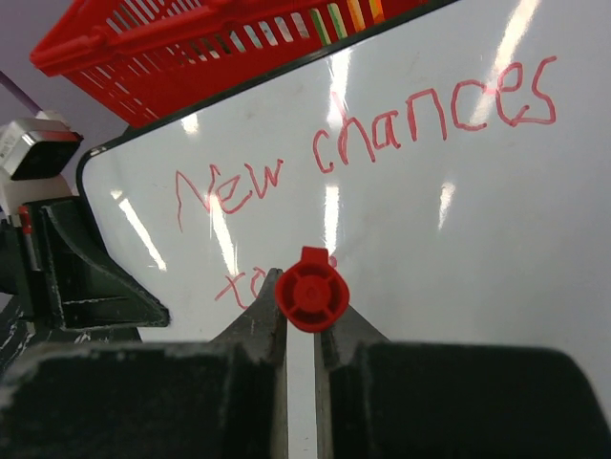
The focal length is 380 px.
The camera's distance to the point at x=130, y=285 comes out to 0.28 m.
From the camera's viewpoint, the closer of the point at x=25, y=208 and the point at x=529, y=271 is the point at x=529, y=271.
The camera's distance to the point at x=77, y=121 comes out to 0.72 m.
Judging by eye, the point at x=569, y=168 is 0.20 m from the camera.
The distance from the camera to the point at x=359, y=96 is 0.22 m.
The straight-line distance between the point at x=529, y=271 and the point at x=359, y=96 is 0.14 m.
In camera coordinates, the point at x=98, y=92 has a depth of 0.44 m.
